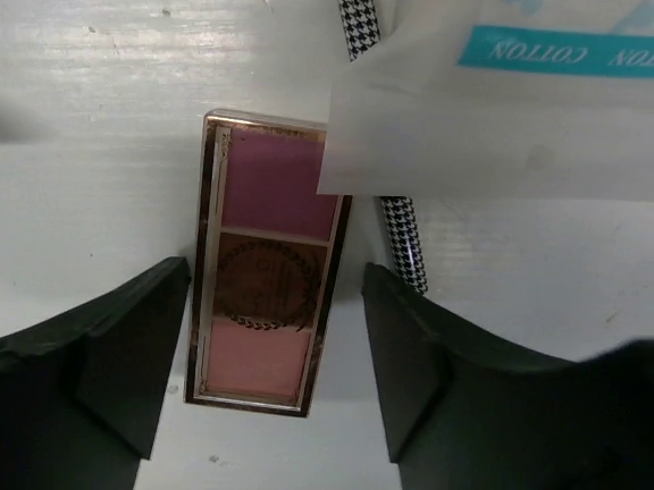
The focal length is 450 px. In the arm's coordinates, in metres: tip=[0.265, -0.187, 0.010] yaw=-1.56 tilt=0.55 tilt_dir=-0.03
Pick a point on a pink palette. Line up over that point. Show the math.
Pink palette: at (269, 234)
Spot straight below the gripper: (272, 271)
Gap right in the picture ~ 0.000 m
Gap up in the picture ~ 0.015 m
Picture right, in the arm's axes = (cos(yaw), sin(yaw)) = (cos(-1.56), sin(-1.56)) = (0.011, -1.000)
Picture up, in the arm's axes = (-sin(yaw), cos(yaw)) = (1.000, 0.011)
Move = gap right * picture right + gap up * picture up = 0.000 * (0.011, -1.000) + 0.015 * (1.000, 0.011) = (0.015, 0.000) m
New position = tip + move = (0.265, -0.187) + (0.015, 0.000) = (0.280, -0.187) m
Length of the move = sqrt(0.015**2 + 0.000**2) = 0.015 m
Lined up before moving (within 0.02 m)? 0.015 < 0.02, so yes
